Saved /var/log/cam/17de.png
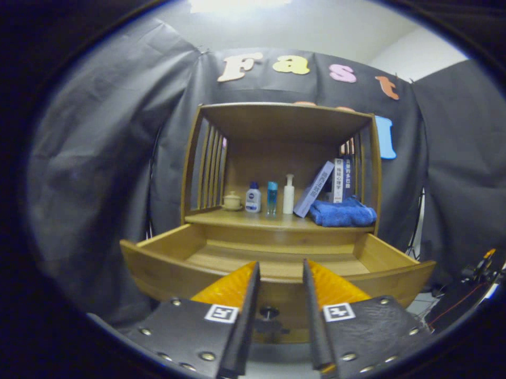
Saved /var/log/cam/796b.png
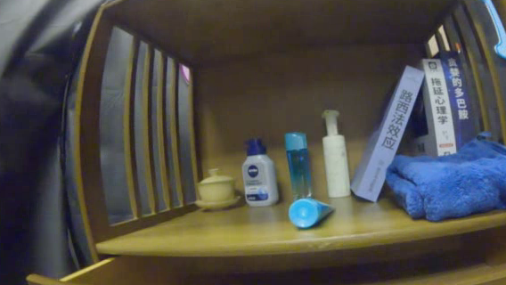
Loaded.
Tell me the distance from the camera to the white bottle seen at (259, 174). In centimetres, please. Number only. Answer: 53.5
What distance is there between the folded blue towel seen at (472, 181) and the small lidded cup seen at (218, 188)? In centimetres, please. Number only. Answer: 43.4
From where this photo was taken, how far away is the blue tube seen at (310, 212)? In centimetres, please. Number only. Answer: 28.7
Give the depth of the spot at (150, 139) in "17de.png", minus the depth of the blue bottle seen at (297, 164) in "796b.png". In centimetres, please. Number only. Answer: 19.6
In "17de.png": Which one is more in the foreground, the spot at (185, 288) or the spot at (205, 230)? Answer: spot at (185, 288)
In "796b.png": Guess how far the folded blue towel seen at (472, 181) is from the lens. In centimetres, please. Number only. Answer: 20.9
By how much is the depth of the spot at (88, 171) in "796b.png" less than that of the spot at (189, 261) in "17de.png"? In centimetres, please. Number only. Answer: 7.0
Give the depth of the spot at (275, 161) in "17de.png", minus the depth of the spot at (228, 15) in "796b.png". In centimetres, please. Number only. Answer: 33.1
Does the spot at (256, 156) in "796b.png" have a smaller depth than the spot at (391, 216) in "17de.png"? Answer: yes
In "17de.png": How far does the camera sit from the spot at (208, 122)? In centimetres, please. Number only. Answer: 57.0
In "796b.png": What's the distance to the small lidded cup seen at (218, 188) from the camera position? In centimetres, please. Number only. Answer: 54.6
